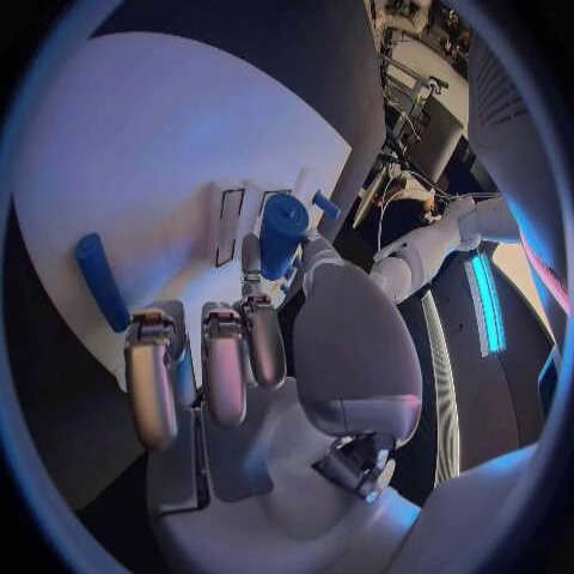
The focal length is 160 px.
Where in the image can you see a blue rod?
[99, 281]

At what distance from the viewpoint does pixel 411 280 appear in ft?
0.980

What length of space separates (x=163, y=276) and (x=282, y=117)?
136mm

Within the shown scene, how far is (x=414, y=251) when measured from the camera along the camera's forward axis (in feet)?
0.967

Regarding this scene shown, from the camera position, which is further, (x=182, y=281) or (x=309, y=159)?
(x=309, y=159)

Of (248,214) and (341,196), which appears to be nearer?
(248,214)

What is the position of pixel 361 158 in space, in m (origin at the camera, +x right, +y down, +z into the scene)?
(0.208, -0.271, 0.347)

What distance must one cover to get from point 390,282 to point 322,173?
0.222 meters

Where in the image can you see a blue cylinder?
(284, 233)

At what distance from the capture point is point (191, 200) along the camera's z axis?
8.9 centimetres

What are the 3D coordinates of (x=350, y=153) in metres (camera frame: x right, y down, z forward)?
(0.137, -0.215, 0.268)

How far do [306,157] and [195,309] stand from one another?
18.1 cm

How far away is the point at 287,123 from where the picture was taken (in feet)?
0.366

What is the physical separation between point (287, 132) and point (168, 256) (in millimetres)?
127

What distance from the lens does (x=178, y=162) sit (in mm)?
68

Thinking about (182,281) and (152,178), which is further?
(182,281)

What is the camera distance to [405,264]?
0.950ft

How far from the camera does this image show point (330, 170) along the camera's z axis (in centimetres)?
23.0

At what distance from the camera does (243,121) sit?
0.272 ft
